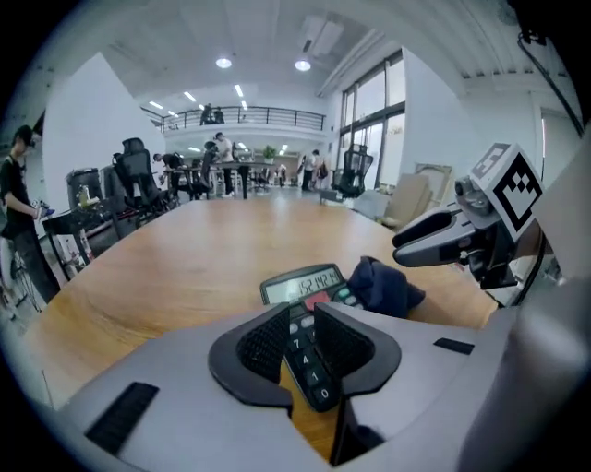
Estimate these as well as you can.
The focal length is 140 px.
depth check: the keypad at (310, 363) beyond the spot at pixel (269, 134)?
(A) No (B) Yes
(A)
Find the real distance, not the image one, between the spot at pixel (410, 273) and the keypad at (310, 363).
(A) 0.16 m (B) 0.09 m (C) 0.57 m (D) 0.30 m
(D)
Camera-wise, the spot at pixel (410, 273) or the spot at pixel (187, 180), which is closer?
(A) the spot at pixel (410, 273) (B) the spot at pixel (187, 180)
(A)
